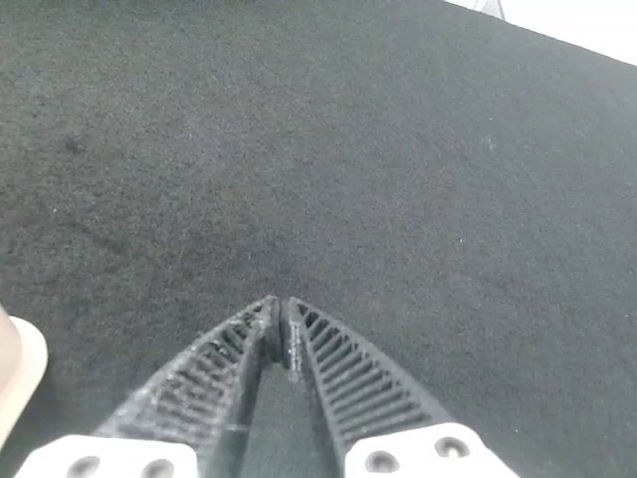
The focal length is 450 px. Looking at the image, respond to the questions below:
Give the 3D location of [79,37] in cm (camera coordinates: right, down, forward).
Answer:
(-12.1, -10.1, 23.5)

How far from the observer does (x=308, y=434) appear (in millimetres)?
165

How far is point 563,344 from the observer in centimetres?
20.4

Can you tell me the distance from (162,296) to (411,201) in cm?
12.5

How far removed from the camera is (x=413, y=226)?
21.8 centimetres

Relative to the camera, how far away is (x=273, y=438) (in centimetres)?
16.1

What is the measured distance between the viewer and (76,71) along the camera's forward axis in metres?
0.223

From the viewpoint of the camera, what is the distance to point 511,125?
0.270m

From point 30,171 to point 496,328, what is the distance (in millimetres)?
212

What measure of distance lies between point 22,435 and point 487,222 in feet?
0.697

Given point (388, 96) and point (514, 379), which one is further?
point (388, 96)

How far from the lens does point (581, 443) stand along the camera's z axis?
0.183 m

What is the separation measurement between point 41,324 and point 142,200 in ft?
0.203

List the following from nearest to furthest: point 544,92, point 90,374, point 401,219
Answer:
point 90,374, point 401,219, point 544,92

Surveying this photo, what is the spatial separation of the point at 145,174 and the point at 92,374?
0.286 feet

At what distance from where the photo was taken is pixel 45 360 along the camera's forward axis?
0.511ft

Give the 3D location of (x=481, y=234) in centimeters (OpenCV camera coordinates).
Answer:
(8.4, 0.1, 22.5)

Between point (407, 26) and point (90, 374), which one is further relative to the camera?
point (407, 26)

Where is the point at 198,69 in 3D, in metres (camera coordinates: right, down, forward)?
(-0.061, -0.086, 0.241)

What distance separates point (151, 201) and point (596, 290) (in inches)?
8.50

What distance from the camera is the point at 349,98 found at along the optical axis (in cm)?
25.4

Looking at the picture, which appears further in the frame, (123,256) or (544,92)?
(544,92)

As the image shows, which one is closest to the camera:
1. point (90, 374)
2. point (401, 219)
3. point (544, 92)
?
point (90, 374)
